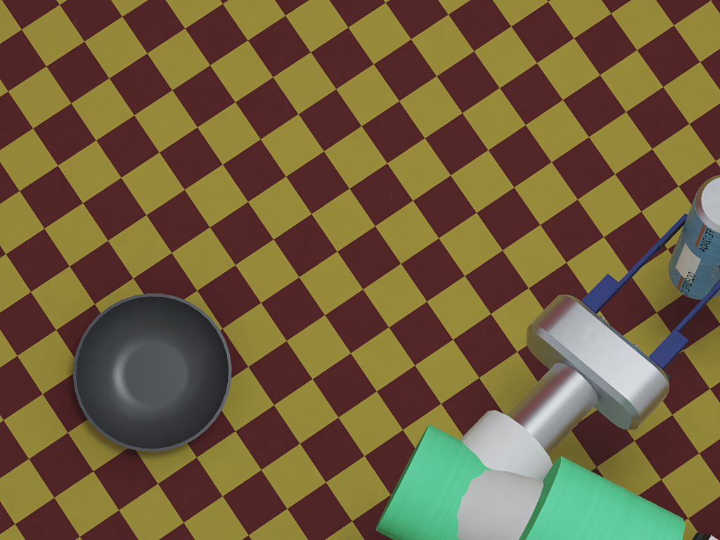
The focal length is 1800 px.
Give me the direct distance from the bowl at pixel [152, 372] to the point at [461, 469].
0.55 m
For the log: distance between the point at [519, 477] and the point at [429, 465]?
0.07 m
I'd like to know which is nearer the camera: the point at [519, 477] or the point at [560, 41].
The point at [519, 477]
I want to know how far the bowl at pixel [152, 372] is from the camera.
1.80 m
I'm trying to figure out if the point at [429, 465] or the point at [259, 306] is closer to the camera. Which?
The point at [429, 465]
